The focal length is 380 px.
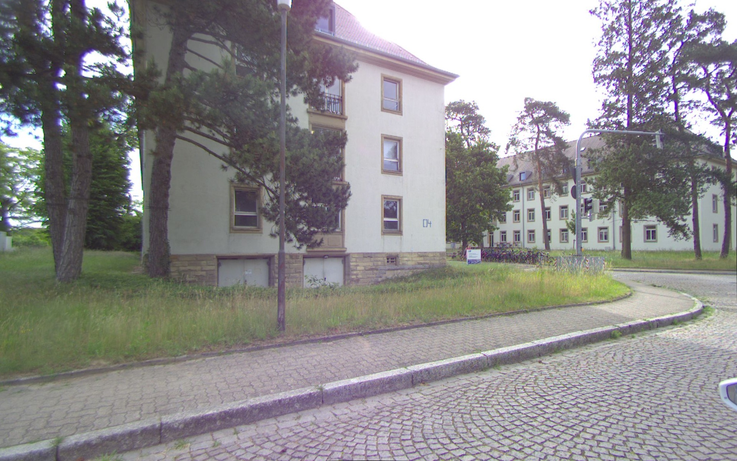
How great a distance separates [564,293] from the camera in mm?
9558

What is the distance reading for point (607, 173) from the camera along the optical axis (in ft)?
96.7

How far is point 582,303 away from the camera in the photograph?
8796mm

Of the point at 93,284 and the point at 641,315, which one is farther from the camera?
the point at 93,284

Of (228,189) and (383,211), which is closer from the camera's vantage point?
(228,189)

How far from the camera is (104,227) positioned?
4227 cm

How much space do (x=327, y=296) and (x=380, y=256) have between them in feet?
44.1

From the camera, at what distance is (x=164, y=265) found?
1319 cm

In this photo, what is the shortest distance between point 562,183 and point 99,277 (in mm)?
62773

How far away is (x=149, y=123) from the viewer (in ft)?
25.9

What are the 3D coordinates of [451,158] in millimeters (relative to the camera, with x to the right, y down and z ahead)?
(8140, -7229, 38187)

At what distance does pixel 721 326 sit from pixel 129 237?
8598cm

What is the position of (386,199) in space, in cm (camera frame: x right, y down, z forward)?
(103, -221, 2593)

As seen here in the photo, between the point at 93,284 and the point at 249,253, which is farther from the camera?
the point at 249,253

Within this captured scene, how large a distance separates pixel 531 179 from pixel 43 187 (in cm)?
5318

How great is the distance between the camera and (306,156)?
986 cm

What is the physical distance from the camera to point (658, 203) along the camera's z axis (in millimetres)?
24072

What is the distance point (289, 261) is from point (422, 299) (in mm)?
12378

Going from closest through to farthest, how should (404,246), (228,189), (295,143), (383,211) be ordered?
(295,143) < (228,189) < (404,246) < (383,211)

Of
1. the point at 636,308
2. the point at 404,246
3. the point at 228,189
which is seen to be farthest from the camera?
the point at 404,246

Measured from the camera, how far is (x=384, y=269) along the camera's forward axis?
22.2 meters

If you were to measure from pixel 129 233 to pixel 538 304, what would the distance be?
8245 cm

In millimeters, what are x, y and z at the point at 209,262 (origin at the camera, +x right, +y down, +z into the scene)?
(-7360, 1268, 17212)
